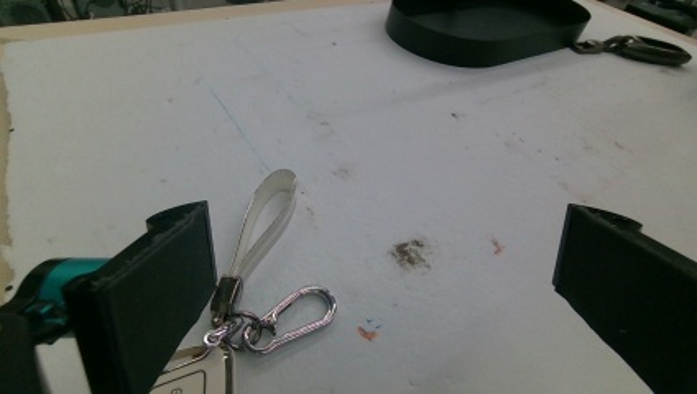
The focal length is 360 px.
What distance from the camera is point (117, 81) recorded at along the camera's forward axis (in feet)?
0.93

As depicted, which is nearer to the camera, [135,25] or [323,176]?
[323,176]

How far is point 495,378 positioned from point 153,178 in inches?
8.48

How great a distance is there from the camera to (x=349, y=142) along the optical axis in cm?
26.4

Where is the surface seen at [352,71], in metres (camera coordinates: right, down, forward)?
(0.005, -0.119, 0.340)

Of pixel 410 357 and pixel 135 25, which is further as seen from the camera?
pixel 135 25

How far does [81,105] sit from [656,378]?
1.080 feet

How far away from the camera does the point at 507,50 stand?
377 mm

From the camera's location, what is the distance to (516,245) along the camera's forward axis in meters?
0.21

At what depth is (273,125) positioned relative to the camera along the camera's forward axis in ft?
0.88

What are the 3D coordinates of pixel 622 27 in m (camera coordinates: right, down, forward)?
(0.421, -0.259, 0.540)

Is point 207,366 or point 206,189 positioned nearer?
point 207,366

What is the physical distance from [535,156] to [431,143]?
0.09 meters

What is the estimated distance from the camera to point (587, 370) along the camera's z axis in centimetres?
16.8

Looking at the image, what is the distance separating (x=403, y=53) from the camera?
383mm

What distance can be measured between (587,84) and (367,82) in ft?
0.85

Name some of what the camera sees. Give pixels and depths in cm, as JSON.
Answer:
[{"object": "silver carabiner", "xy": [298, 311], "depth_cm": 17.0}, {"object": "pale fob", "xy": [194, 375], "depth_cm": 14.4}]

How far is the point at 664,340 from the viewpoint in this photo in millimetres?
64
